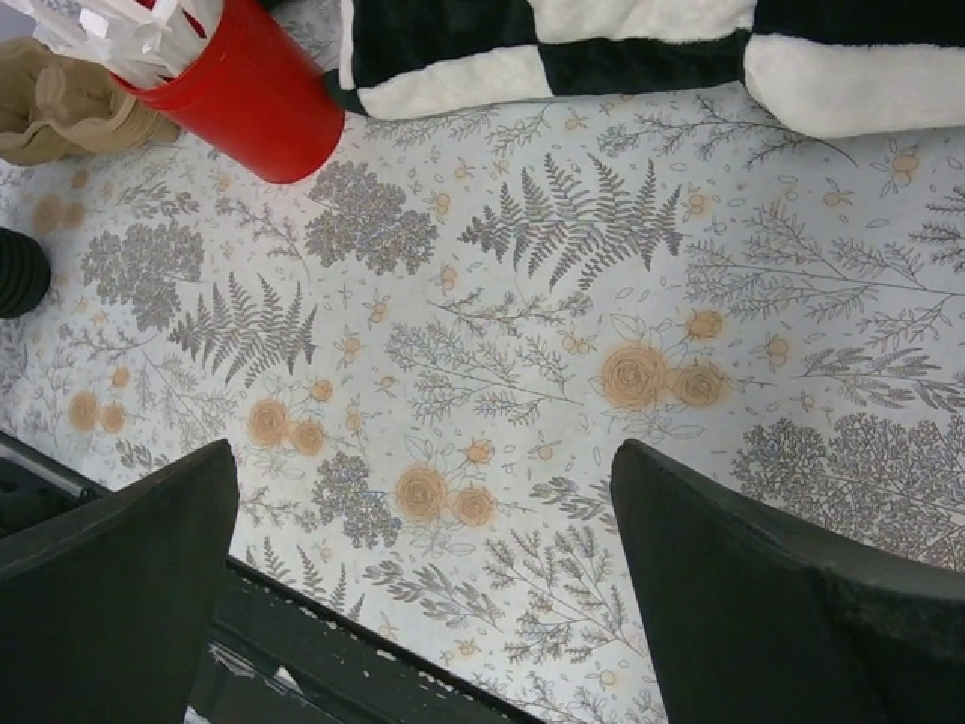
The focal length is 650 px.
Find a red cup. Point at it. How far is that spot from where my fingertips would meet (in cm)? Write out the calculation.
Where the fingertips would meet: at (423, 450), depth ~ 14.9 cm
Red cup: at (249, 98), depth ~ 45.9 cm
Forward = object depth - fingertip depth = 45.9 - 14.9 = 31.0 cm
Right of the fingertips ~ -12.5 cm
Down from the fingertips ~ -21.0 cm
Straight-line distance = sqrt(forward**2 + right**2 + down**2) = sqrt(31.0**2 + (-12.5)**2 + (-21.0)**2) = 39.5 cm
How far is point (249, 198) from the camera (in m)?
0.577
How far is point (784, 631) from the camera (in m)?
0.076
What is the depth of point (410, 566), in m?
0.478
